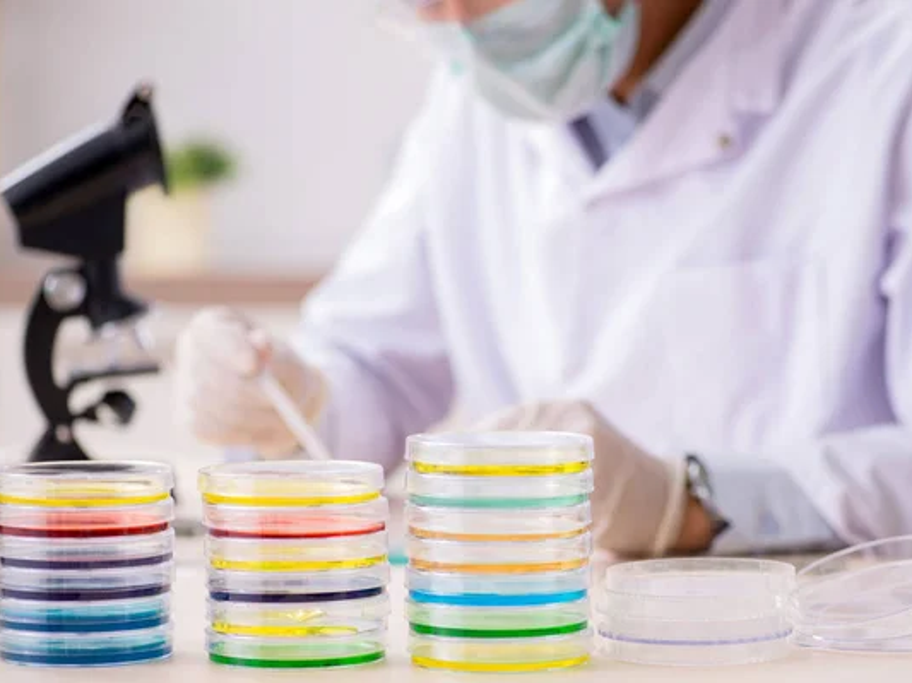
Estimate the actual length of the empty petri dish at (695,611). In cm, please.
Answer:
~9.5 cm
